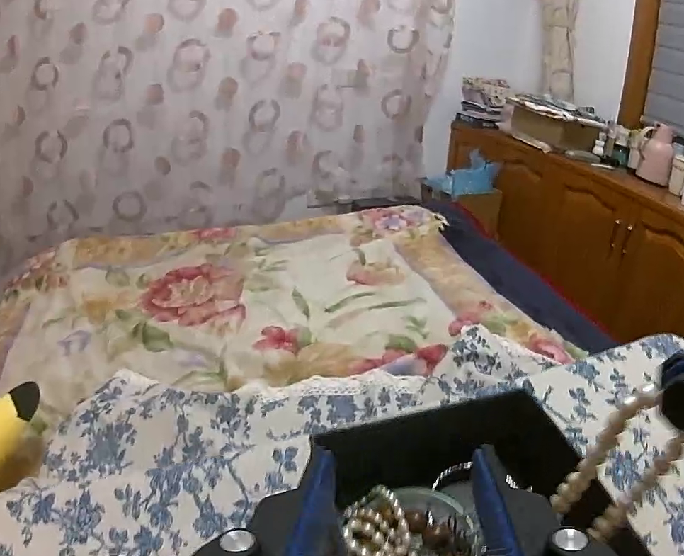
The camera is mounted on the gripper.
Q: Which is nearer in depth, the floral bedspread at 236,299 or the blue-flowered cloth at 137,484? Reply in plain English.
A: The blue-flowered cloth, I think.
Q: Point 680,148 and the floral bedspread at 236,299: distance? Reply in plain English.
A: Straight line: 179.1 cm.
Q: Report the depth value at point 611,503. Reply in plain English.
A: 15.8 cm, roughly.
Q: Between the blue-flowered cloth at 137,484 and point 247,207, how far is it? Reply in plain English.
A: Looks like 186.6 cm.
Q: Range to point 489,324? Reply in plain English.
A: Roughly 87.8 cm.
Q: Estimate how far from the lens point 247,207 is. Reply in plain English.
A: 201.3 cm or so.
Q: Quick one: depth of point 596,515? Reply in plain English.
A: Estimated at 16.6 cm.
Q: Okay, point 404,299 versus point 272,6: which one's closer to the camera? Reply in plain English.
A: Looks like point 404,299.
